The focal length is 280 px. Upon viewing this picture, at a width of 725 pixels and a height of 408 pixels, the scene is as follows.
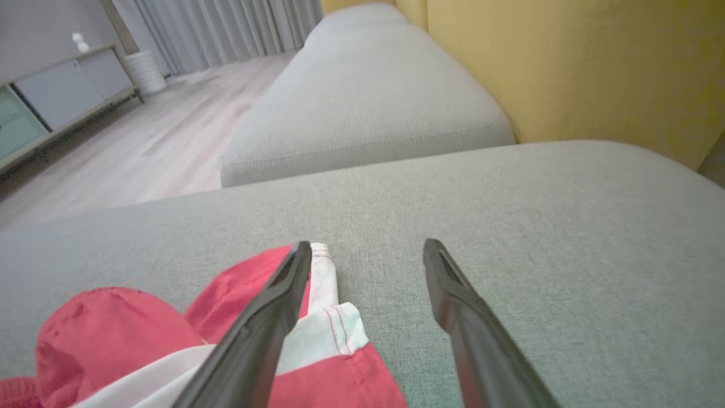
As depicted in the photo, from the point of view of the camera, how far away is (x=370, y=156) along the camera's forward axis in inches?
18.83

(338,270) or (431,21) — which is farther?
(431,21)

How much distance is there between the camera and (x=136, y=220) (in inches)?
13.23

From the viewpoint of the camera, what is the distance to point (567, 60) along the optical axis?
37.6cm

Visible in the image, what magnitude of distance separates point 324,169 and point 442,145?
0.205 m

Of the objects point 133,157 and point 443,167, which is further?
point 133,157

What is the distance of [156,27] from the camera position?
289.9 centimetres

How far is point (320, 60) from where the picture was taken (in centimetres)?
82.6

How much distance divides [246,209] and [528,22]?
51.4 centimetres

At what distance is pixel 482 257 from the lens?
0.209 m

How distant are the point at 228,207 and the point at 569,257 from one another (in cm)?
32.8

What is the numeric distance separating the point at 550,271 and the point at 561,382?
0.076 m

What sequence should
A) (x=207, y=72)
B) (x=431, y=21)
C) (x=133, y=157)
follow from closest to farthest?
(x=431, y=21), (x=133, y=157), (x=207, y=72)

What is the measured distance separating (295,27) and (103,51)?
1745 mm

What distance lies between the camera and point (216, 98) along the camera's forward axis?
2132 mm

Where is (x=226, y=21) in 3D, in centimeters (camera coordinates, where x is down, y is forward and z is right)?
(-219.2, 290.0, -145.6)

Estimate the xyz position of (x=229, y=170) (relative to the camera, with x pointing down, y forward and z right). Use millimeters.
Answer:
(-104, 515, -248)

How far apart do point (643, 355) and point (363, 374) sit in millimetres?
156

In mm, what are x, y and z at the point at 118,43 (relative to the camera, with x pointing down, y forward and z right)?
(-1662, 2410, -2221)

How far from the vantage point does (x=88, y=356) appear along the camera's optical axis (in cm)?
11.6

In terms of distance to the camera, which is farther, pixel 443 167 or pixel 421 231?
pixel 443 167

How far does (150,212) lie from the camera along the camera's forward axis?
1.140 ft

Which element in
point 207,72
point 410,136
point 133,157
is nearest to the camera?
point 410,136
